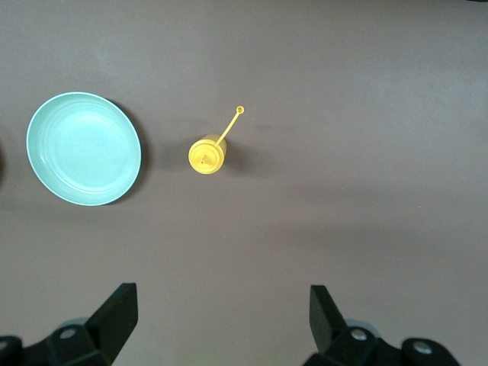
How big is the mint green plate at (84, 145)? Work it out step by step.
Actual size ~ 19.9 cm
Edge pixels: (27, 149), (140, 149)
Size in pixels = 140 - 27 = 113 px
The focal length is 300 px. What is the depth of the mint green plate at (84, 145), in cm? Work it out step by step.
Depth = focal length * actual size / size in pixels = 300 * 19.9 / 113 = 52.8 cm
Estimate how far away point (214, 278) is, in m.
0.591
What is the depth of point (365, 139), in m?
0.531
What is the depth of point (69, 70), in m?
0.506
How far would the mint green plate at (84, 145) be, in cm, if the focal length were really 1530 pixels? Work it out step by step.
Depth = focal length * actual size / size in pixels = 1530 * 19.9 / 113 = 269.4 cm
